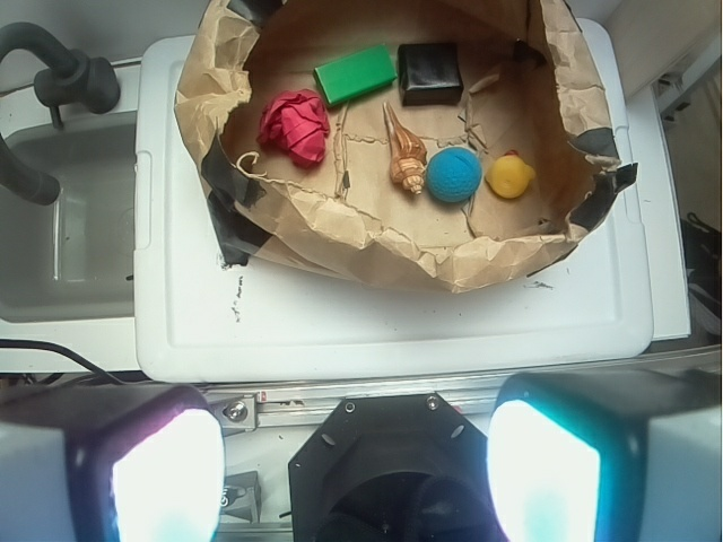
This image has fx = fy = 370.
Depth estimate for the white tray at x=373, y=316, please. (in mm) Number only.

285

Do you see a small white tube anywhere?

Nope

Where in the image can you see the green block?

x=356, y=76

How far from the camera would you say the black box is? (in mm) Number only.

283

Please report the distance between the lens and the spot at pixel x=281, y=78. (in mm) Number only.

305

